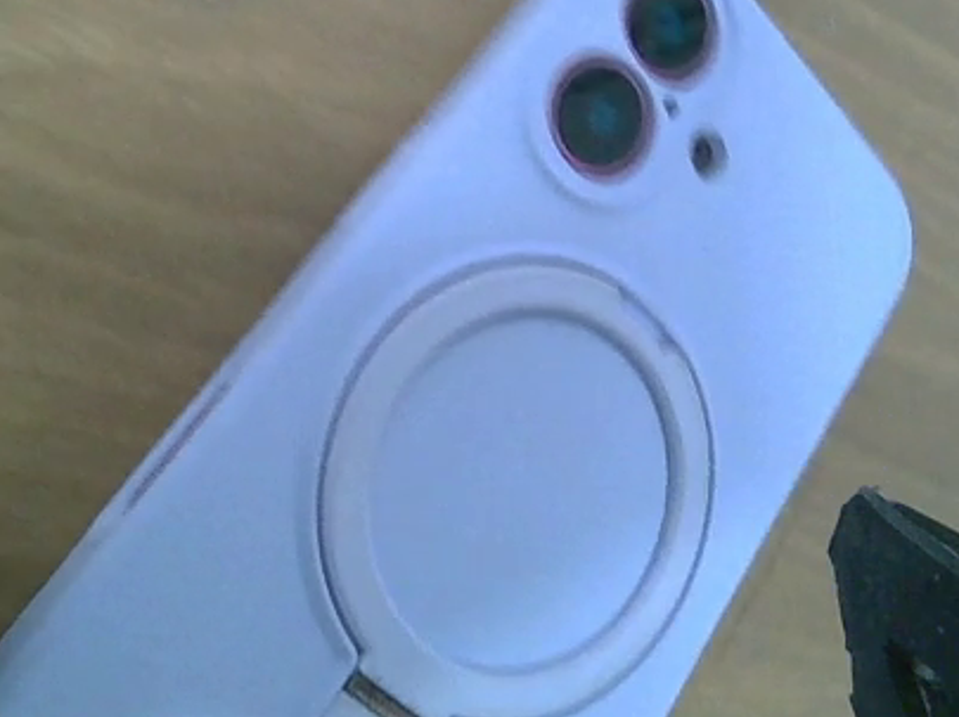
gripper advance to level with the phone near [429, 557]: 0.4 inches.
